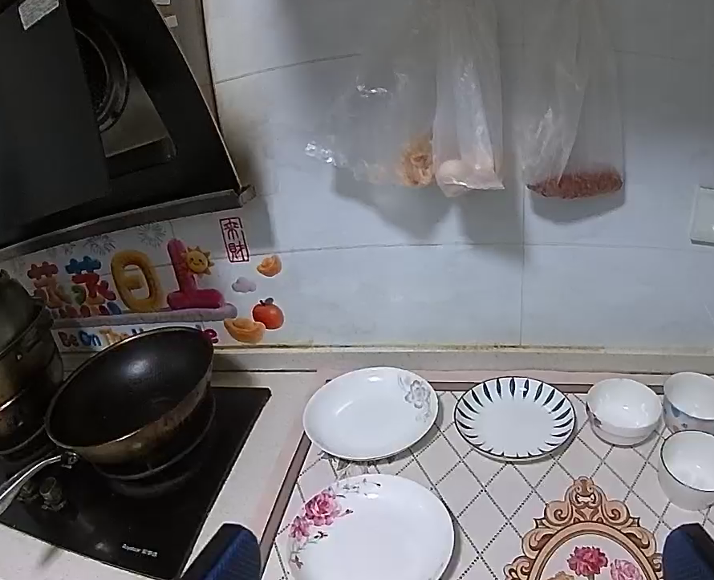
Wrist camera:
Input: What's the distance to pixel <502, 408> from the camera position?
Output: Around 29.0 in
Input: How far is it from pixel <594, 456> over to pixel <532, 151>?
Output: Around 17.2 in
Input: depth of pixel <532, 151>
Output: Around 23.7 in
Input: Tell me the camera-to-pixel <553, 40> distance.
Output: Around 21.1 in
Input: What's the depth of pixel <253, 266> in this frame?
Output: Around 33.6 in
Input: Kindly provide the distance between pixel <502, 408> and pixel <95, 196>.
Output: Around 26.6 in
